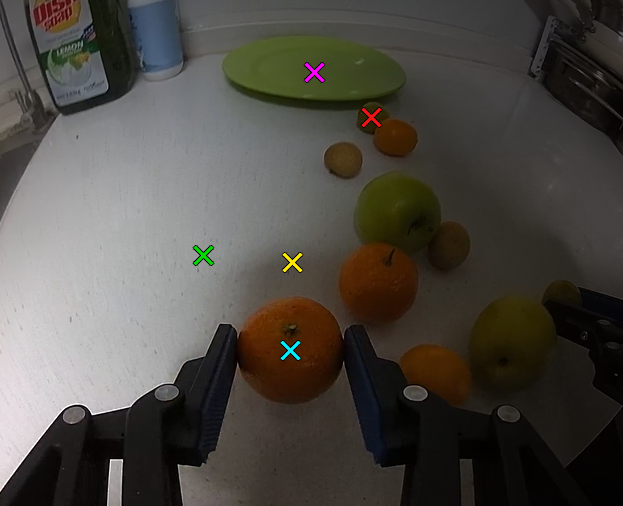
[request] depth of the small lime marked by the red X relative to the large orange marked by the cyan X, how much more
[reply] 0.162 m
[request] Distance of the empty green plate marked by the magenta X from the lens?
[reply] 0.351 m
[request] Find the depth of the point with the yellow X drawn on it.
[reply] 0.189 m
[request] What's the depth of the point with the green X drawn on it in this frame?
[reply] 0.187 m
